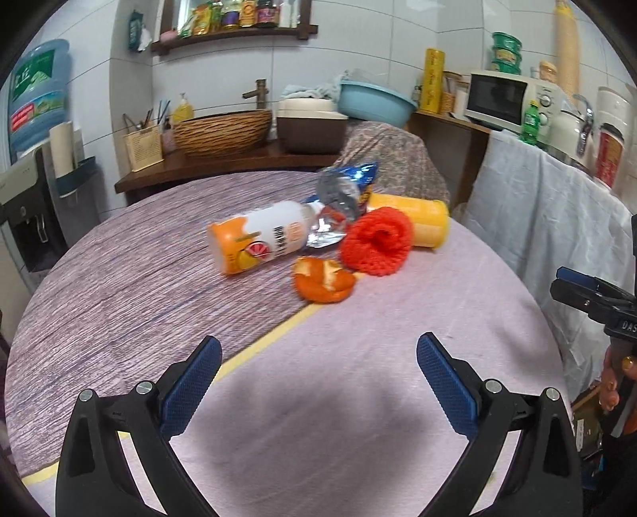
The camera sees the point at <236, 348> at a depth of 0.188 m.
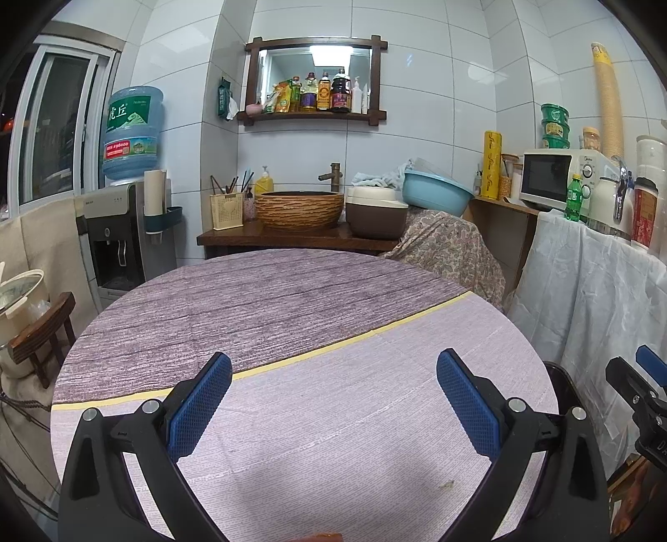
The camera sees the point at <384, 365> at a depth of 0.302 m.
